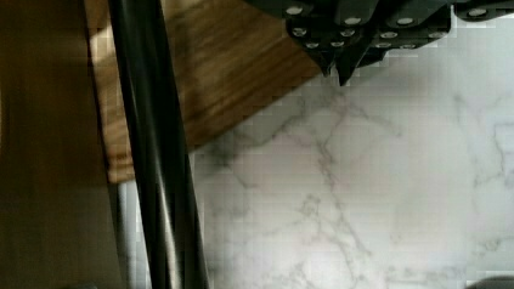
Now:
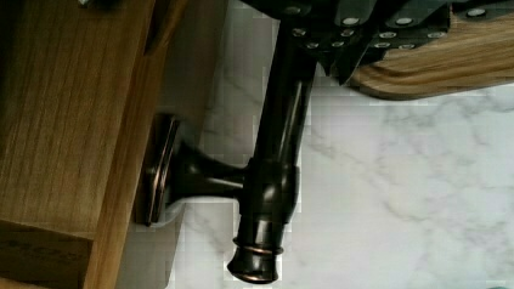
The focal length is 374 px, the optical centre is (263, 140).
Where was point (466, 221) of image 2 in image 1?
[263, 278]
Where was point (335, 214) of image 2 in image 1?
out of view
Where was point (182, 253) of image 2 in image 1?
out of view
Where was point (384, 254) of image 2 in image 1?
out of view
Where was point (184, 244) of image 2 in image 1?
out of view
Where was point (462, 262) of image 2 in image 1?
out of view
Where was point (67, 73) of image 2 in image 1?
out of view
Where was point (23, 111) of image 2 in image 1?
out of view
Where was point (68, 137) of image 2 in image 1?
out of view
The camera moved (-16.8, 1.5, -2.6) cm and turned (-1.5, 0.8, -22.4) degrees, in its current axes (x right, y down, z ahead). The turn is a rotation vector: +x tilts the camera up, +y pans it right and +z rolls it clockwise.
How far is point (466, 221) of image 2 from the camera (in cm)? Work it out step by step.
Match in image 1: (263, 278)
Lens distortion: small
Without the rotation = (263, 278) rotated by (1.5, -0.8, 22.4) degrees = (208, 256)
Disparity in x = 208 − 466 = -258 px
Pixels from centre = 208 − 263 = -55 px
Depth = (focal length × move right − pixels from centre × move ahead) ÷ disparity = (374 × (-16.8) − (-55) × (-2.6)) ÷ (-258) = (-6283.2 − 143) ÷ (-258) = -6426.2 ÷ (-258) = 24.9 cm
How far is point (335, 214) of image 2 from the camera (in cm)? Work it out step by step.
Match in image 1: out of view, so can't triangulate
Depth by eye ≈ 25.2 cm
